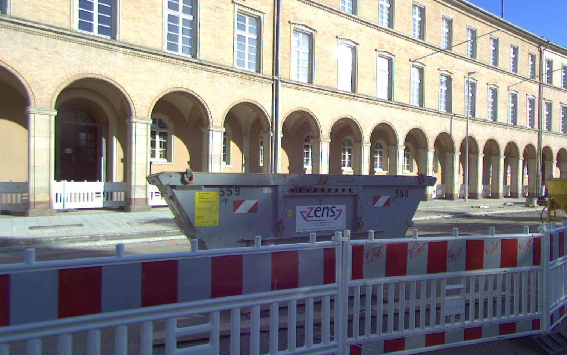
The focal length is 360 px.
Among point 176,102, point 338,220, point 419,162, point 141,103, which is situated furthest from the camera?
point 419,162

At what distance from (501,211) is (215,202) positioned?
2108 cm

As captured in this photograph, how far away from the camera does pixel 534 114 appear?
31.8 meters

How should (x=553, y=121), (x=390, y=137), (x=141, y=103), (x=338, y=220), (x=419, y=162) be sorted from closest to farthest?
(x=338, y=220), (x=141, y=103), (x=390, y=137), (x=419, y=162), (x=553, y=121)

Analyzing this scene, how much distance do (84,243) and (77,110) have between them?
12888mm

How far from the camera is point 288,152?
21823mm

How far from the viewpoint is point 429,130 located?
24189 mm

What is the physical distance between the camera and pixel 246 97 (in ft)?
54.7

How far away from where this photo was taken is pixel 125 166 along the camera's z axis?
1414 cm

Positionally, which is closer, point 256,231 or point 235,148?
point 256,231

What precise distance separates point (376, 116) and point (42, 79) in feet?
53.5

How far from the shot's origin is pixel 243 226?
4.04 metres

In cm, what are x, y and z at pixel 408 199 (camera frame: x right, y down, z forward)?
(176, 30, 500)

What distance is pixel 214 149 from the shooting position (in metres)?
15.8

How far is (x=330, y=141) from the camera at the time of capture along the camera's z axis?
2349cm

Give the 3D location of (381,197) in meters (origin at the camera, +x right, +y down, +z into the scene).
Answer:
(1.31, 0.25, 4.80)

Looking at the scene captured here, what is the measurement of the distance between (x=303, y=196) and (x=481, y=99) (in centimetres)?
2827

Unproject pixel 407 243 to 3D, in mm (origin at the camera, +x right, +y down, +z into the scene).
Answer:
(3007, 1536, 8648)

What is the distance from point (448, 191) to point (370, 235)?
77.8ft

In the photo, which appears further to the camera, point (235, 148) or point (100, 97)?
point (235, 148)

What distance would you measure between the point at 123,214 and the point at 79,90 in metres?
6.49

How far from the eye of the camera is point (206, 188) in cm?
386

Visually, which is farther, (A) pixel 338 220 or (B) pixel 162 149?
(B) pixel 162 149
